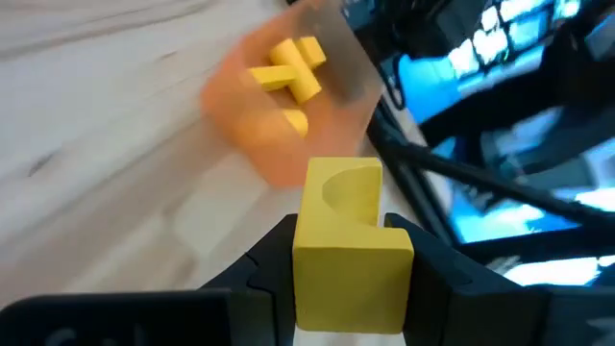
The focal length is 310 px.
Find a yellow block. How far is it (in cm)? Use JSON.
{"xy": [353, 255], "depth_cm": 7.6}
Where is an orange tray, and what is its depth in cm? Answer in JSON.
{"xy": [242, 107], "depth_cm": 23.9}
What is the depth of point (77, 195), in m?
0.17
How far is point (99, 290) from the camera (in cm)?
16.7
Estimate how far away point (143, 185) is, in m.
0.20
